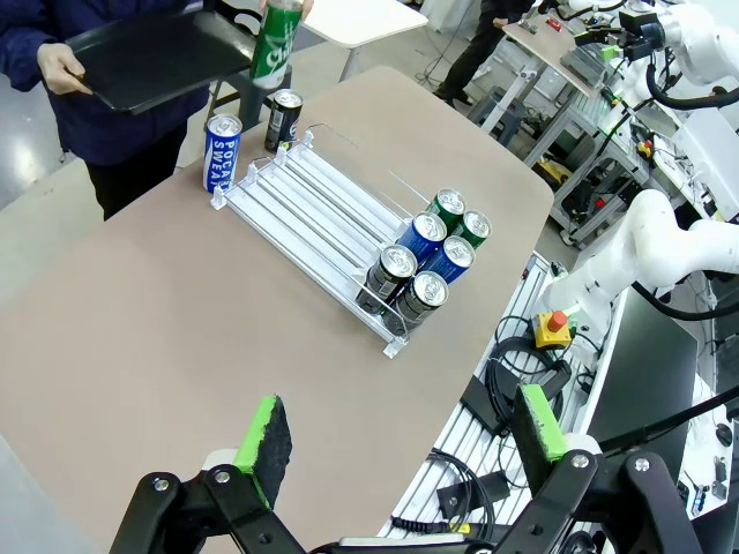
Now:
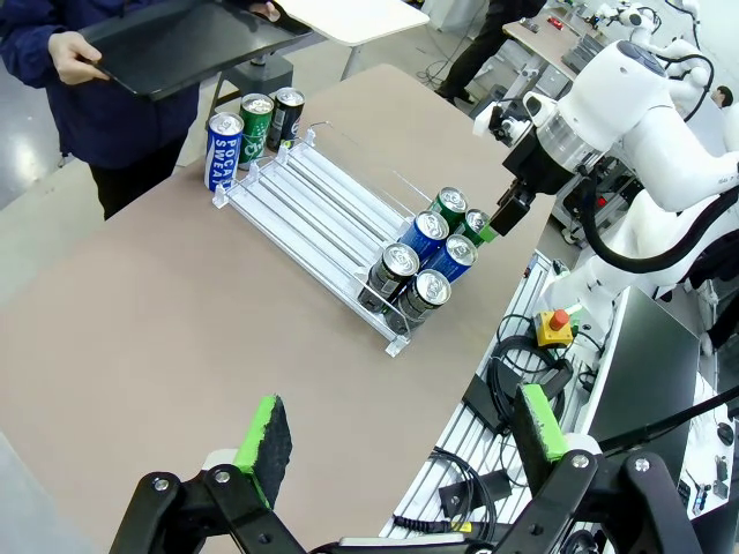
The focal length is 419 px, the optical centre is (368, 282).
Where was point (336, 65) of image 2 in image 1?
[335, 66]
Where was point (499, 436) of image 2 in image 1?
[497, 438]
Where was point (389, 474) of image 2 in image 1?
[387, 475]
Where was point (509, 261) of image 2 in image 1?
[507, 262]
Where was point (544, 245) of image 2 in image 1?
[542, 246]
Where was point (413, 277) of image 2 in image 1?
[411, 279]
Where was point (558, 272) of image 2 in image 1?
[556, 274]
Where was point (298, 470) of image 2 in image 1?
[297, 470]
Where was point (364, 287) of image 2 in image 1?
[362, 289]
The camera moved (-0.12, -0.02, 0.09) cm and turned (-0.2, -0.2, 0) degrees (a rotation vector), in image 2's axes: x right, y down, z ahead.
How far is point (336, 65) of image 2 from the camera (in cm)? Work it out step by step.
Match in image 1: (335, 66)
Lens distortion: too large to triangulate
Depth by eye ≈ 250.9 cm
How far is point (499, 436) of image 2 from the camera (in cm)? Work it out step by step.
Match in image 1: (497, 438)
Lens distortion: too large to triangulate
Depth by eye ≈ 78.0 cm
